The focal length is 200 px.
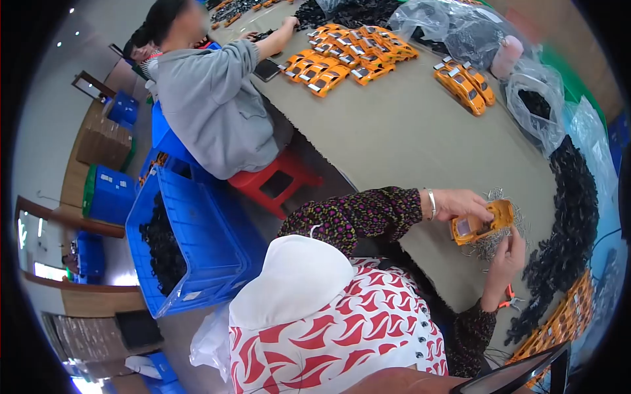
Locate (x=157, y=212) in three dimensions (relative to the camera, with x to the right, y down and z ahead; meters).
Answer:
(-0.887, 0.102, 0.811)

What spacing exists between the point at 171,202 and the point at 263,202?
0.454 m

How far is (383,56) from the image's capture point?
43.3cm

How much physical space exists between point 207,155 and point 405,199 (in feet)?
2.048

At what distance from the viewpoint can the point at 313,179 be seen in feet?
3.844

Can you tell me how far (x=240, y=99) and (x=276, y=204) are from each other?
0.597m

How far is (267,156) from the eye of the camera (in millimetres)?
687

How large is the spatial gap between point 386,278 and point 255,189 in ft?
2.468

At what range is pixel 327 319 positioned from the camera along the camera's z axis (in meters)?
0.161

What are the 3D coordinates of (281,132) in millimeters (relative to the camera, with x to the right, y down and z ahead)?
(-159, -225, 720)

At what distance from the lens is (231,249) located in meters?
0.841

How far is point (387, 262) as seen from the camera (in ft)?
1.423

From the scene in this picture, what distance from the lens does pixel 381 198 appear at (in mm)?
329

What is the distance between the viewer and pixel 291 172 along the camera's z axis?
1.048 metres

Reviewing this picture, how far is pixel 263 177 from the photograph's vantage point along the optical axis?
34.14 inches

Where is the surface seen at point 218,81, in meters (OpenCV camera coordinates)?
(-0.274, -0.292, 0.417)

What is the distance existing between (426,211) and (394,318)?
0.184 meters
